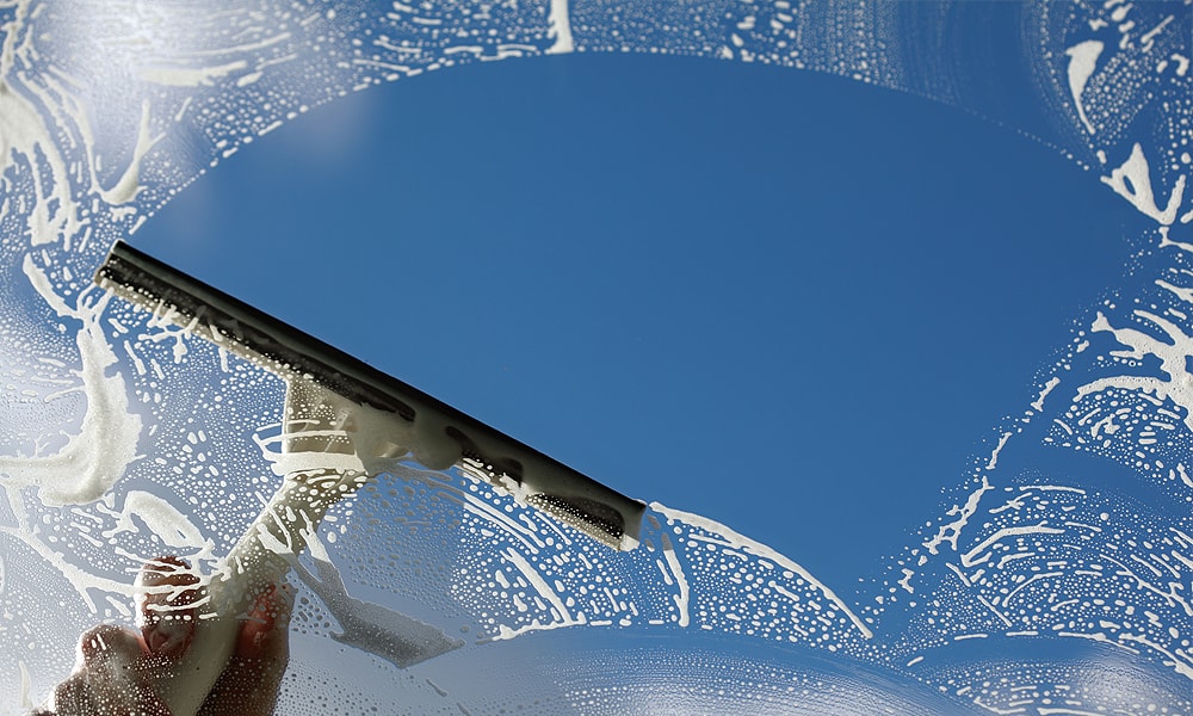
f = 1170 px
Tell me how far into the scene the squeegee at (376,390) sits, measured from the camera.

~66.6 cm

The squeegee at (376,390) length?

~34.0 cm

